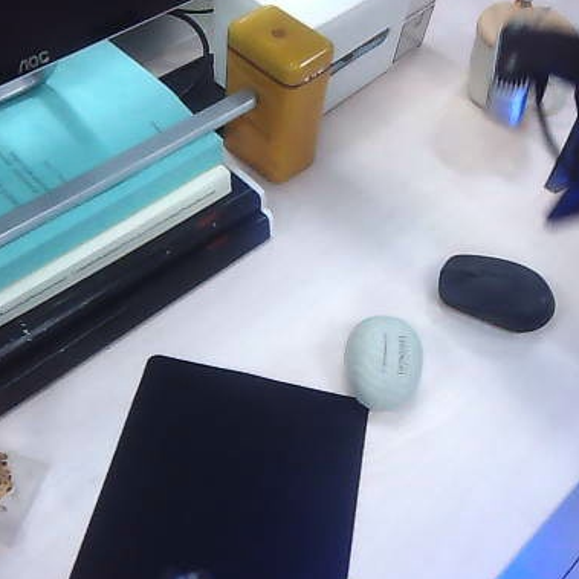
Q: Whats the length of the black mouse
A rough figure will do. Tell me briefly.
A: Maybe 4 inches.
Q: Say the depth of the black mouse. A rough figure will do. Tell me briefly.
A: 23 inches.
